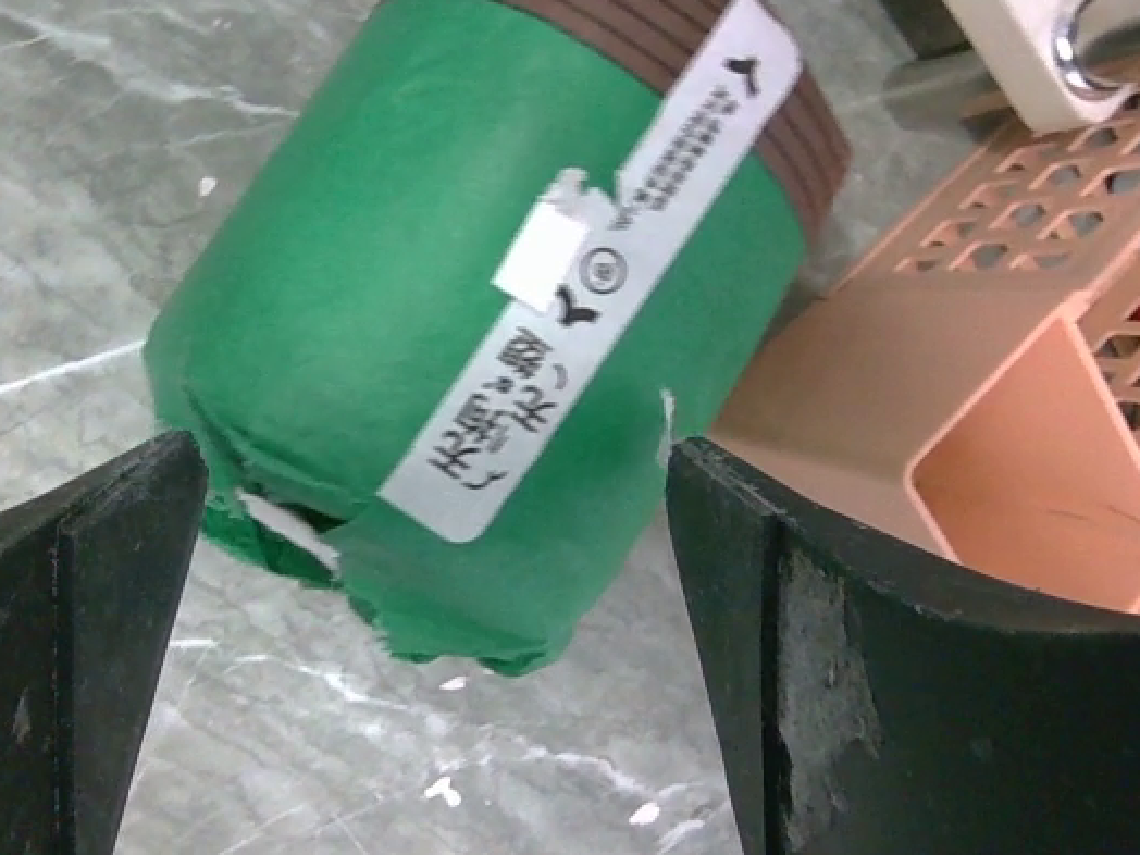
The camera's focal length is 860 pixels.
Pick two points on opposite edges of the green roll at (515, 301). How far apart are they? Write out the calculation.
Actual span ≈ 9.6 cm
Edges: (285, 140), (701, 430)
Apparent span = √((701 − 285)² + (430 − 140)²) = 507 px
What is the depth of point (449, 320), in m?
0.138
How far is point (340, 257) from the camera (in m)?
0.141
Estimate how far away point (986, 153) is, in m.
0.301
